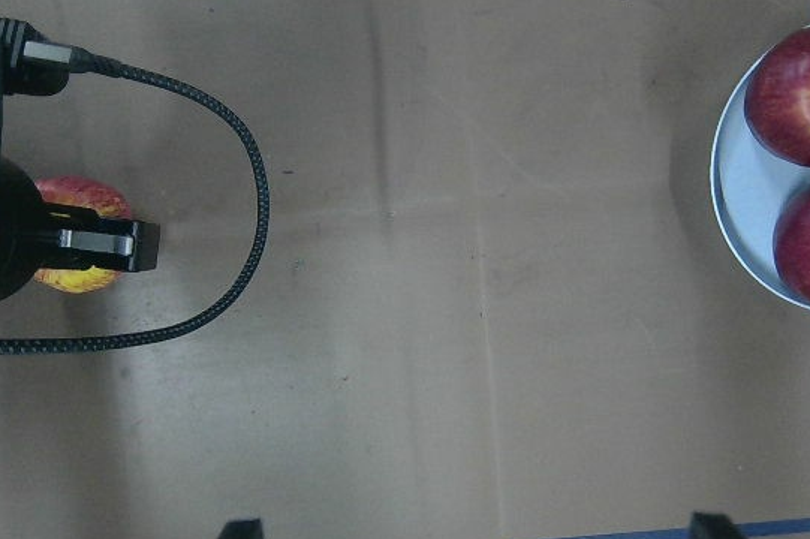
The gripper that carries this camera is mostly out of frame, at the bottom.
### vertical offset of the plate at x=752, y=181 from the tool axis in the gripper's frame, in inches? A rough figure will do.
It's 4 inches up.

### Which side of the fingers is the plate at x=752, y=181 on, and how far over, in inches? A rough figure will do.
Looks like 8 inches to the right.

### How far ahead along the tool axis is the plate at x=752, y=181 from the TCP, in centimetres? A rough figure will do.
About 29 centimetres along the axis.

